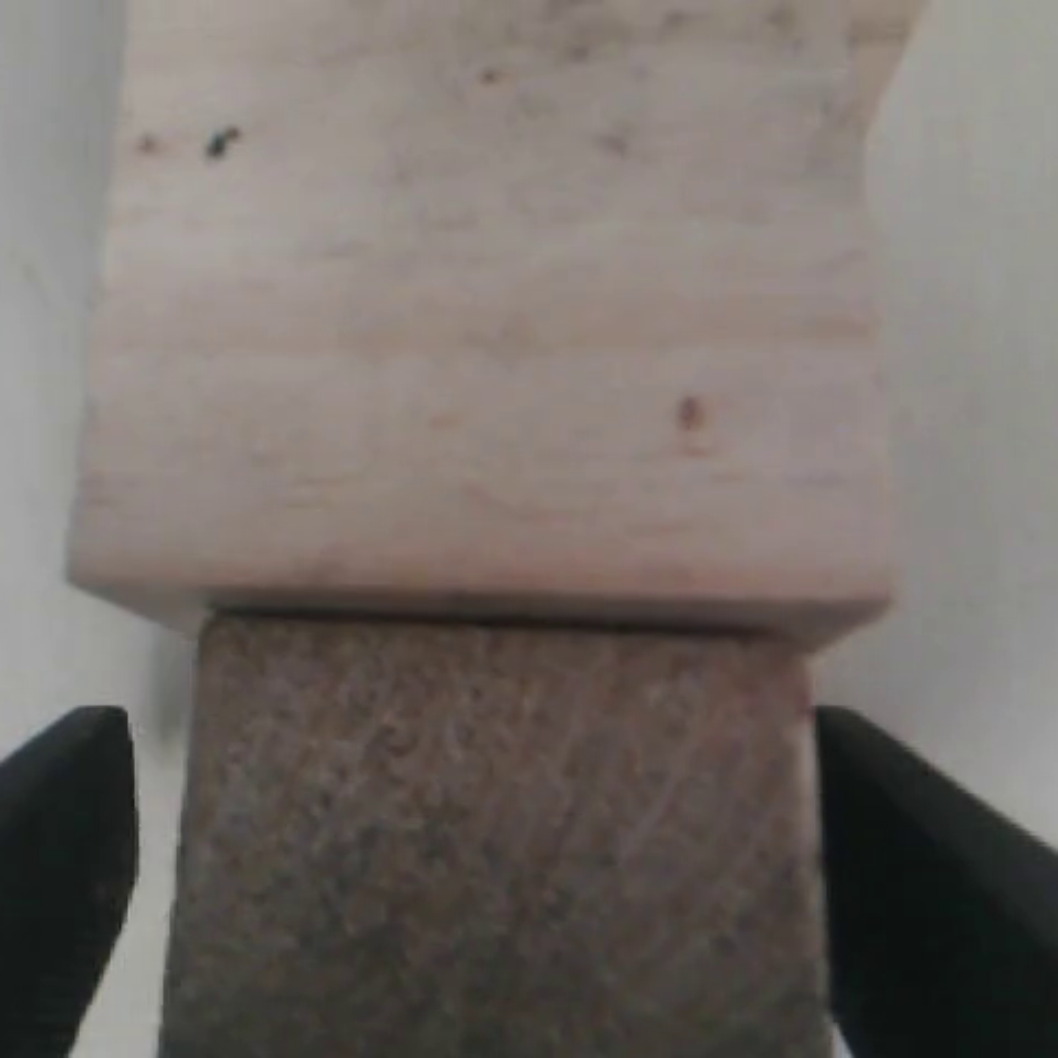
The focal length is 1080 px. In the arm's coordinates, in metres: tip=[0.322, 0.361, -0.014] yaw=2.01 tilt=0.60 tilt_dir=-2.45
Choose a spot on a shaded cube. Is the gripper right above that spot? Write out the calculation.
Shaded cube: at (486, 860)
Where the gripper would land: (474, 792)
Offset right in the picture ~ 0.007 m
Offset up in the picture ~ -0.001 m
Picture right, in the arm's axes = (cos(yaw), sin(yaw)) = (cos(2.01), sin(2.01)) = (-0.425, 0.905)
Picture up, in the arm's axes = (-sin(yaw), cos(yaw)) = (-0.905, -0.425)
Move = offset right * picture right + offset up * picture up = 0.007 * (-0.425, 0.905) + (-0.001) * (-0.905, -0.425) = (-0.002, 0.007) m
Goal = tip + move = (0.322, 0.361) + (-0.002, 0.007) = (0.320, 0.368) m
Distance to move = sqrt((-0.002)**2 + 0.007**2) = 0.007 m
Lined up (within 0.02 m)? 0.007 < 0.02, so yes
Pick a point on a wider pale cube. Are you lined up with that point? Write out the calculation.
Wider pale cube: at (486, 331)
Where the gripper would land: (474, 792)
Offset right in the picture ~ 0.007 m
Offset up in the picture ~ 0.034 m
Picture right, in the arm's axes = (cos(yaw), sin(yaw)) = (cos(2.01), sin(2.01)) = (-0.425, 0.905)
Picture up, in the arm's axes = (-sin(yaw), cos(yaw)) = (-0.905, -0.425)
Move = offset right * picture right + offset up * picture up = 0.007 * (-0.425, 0.905) + 0.034 * (-0.905, -0.425) = (-0.034, -0.008) m
Goal = tip + move = (0.322, 0.361) + (-0.034, -0.008) = (0.288, 0.353) m
Distance to move = sqrt((-0.034)**2 + (-0.008)**2) = 0.035 m
Lined up (within 0.02 m)? 0.035 >= 0.02, so no
